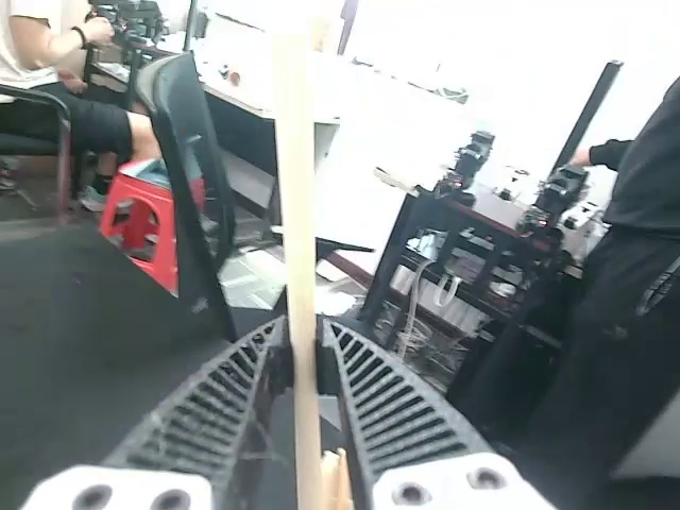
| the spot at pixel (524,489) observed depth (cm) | 7.4 |
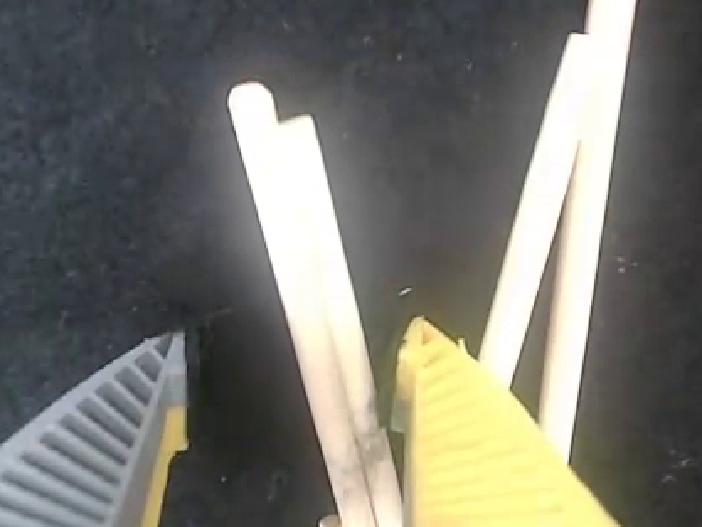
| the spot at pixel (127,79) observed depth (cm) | 10.1 |
